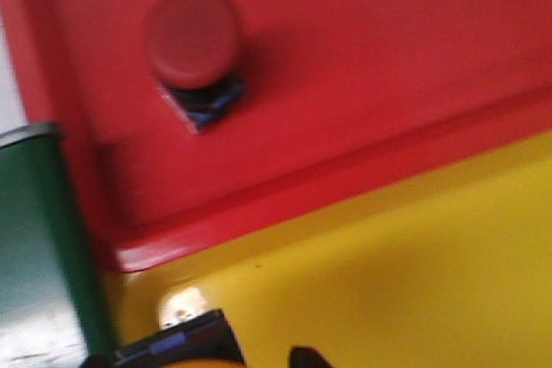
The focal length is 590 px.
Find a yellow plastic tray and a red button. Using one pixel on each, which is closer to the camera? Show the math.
Yellow plastic tray: at (435, 286), depth ≈ 28.5 cm
Red button: at (192, 30), depth ≈ 22.4 cm
Depths: 22.4 < 28.5
Answer: red button
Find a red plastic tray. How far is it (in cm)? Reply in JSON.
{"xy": [387, 70], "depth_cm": 29.6}
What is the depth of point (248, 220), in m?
0.264
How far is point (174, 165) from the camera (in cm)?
29.7
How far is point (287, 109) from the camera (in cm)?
29.7
